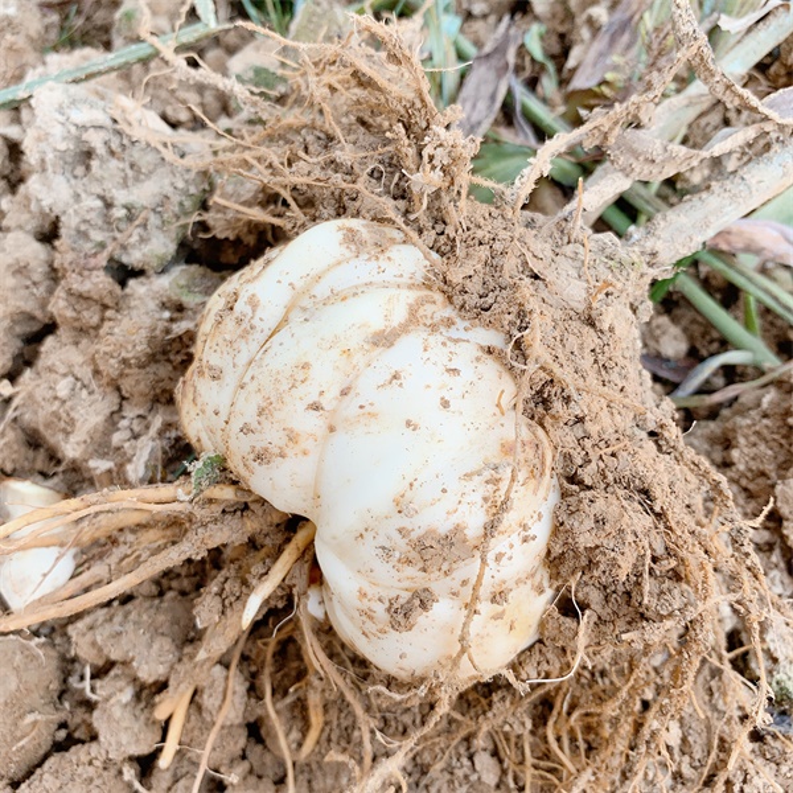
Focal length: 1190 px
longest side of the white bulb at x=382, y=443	8.6 cm
